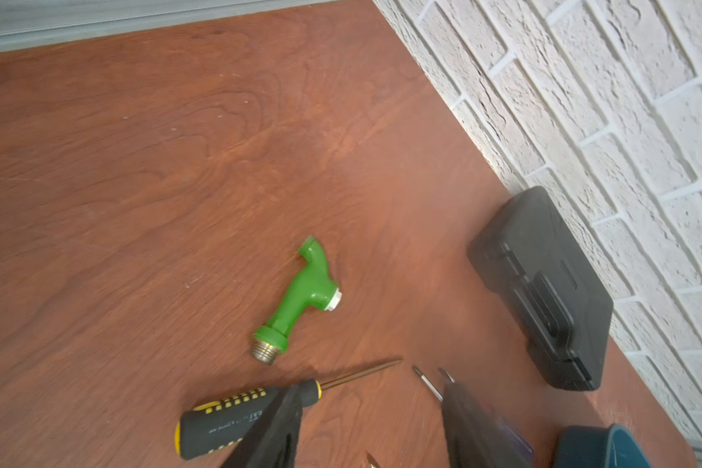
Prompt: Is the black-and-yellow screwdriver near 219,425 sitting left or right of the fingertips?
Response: Easy: left.

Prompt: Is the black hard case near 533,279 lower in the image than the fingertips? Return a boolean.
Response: False.

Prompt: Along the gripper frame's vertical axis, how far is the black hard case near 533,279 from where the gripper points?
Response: Move 12.1cm down.

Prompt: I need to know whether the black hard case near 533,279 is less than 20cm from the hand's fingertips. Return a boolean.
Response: false

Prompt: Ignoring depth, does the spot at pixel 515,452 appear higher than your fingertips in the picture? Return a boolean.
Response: False.

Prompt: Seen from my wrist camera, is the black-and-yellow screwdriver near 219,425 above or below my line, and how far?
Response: Roughly 9.0cm down.

